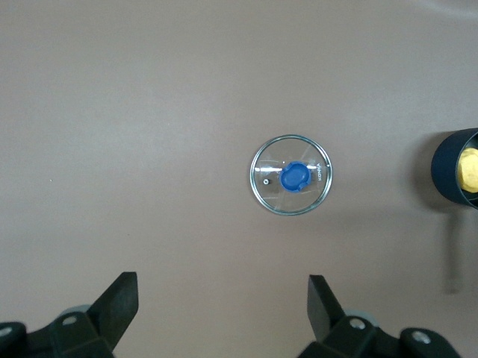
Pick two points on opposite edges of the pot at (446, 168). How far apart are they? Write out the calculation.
True span ≈ 14.0 cm
Opposite edges: (454, 133), (454, 202)
Span in the image = 202 - 133 = 69 px
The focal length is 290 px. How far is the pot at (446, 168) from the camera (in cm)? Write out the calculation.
Depth = focal length * true span / span in the image = 290 * 14.0 / 69 = 58.8 cm
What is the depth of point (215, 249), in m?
0.63
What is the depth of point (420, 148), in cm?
60.6
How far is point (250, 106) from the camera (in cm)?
60.8
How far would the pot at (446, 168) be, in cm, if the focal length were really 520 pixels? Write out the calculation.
Depth = focal length * true span / span in the image = 520 * 14.0 / 69 = 105.5 cm
